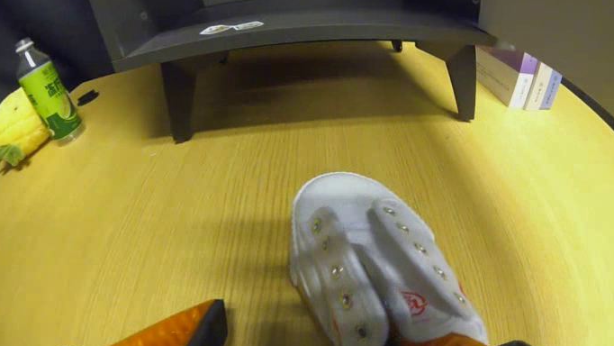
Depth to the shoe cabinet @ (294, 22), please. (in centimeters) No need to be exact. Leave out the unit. 22
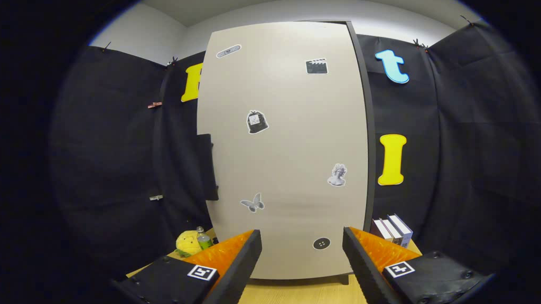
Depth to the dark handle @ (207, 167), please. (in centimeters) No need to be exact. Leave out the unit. 35
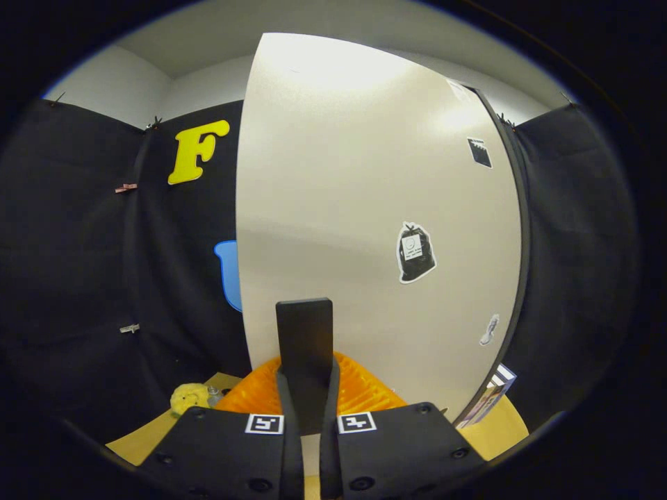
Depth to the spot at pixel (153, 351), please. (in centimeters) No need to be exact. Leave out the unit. 69
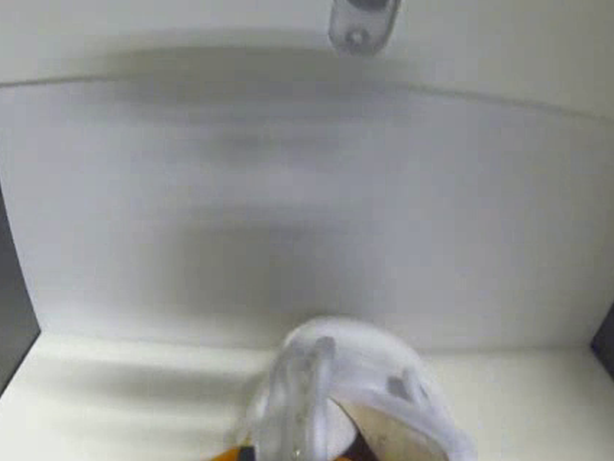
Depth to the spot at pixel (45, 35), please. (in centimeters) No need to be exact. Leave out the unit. 20
